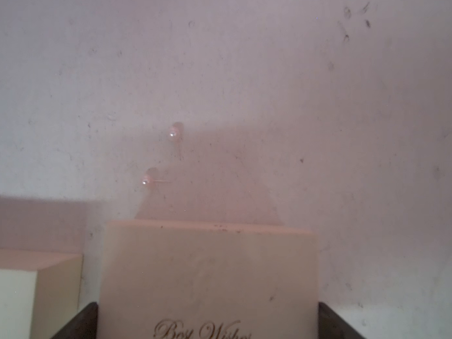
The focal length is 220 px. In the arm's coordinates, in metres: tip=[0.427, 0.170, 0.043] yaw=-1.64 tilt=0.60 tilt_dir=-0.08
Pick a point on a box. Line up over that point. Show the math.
Box: at (207, 310)
Spot straight below the gripper: (206, 315)
Error right in the picture ≈ 0.000 m
Error up in the picture ≈ 0.006 m
Picture right, in the arm's axes = (cos(yaw), sin(yaw)) = (cos(-1.64), sin(-1.64)) = (-0.069, -0.998)
Picture up, in the arm's axes = (-sin(yaw), cos(yaw)) = (0.998, -0.069)
Move = error right × picture right + error up × picture up = 0.000 × (-0.069, -0.998) + 0.006 × (0.998, -0.069) = (0.006, 0.000) m
Goal = tip + move = (0.427, 0.170) + (0.006, 0.000) = (0.433, 0.170) m
Distance to move = √(0.006² + 0.000²) = 0.006 m
Lined up before moving (within 0.02 m)? 0.006 < 0.02, so yes
